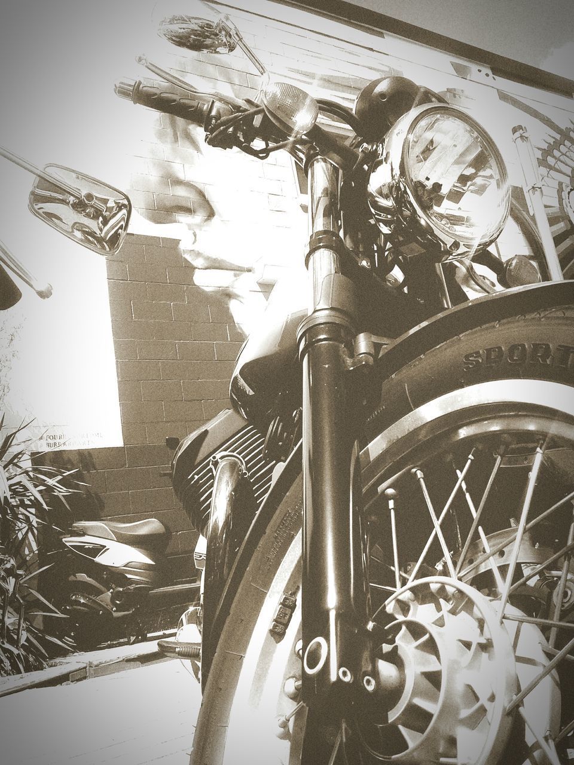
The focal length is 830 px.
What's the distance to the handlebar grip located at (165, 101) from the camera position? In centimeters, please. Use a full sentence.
The handlebar grip located at (165, 101) appears at a camera distance of 96.9 cm.
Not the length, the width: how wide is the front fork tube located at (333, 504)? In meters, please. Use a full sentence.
To grasp the front fork tube located at (333, 504), the gripper must open about 0.052 m.
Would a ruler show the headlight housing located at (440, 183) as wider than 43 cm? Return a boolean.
false
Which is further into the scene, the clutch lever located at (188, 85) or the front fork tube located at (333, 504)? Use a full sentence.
Seen from the camera, of the clutch lever located at (188, 85) and the front fork tube located at (333, 504) the further one is the clutch lever.
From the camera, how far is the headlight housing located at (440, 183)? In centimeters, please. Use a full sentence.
The camera is separated from the headlight housing located at (440, 183) by 94.4 cm.
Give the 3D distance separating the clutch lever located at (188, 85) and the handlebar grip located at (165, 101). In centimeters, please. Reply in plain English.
Straight-line distance, the clutch lever located at (188, 85) to the handlebar grip located at (165, 101): 17.3 cm.
